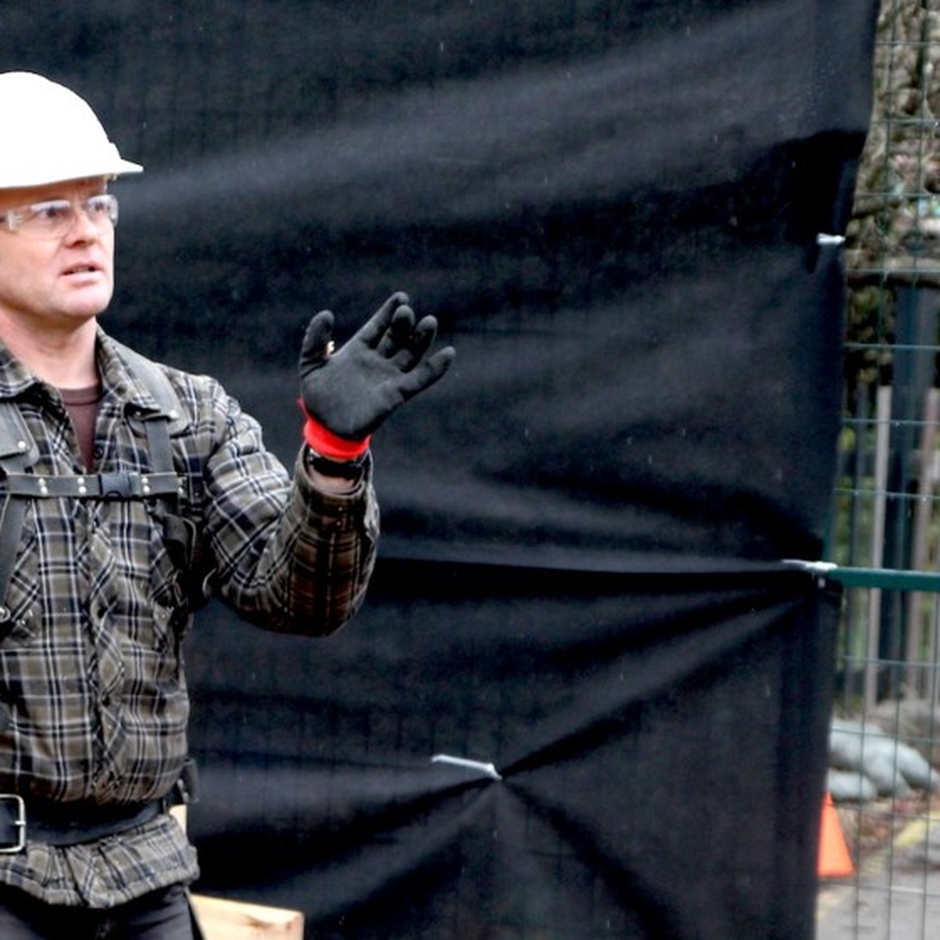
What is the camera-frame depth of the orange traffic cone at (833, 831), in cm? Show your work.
Edges: (829, 792), (829, 880)
Physical size across the view ≈ 19.0 cm
Apparent size = 880 - 792 = 88 px
Focal length ≈ 4190 px
Depth = focal length · physical size / apparent size = 4190 · 19.0 / 88 = 904.7 cm
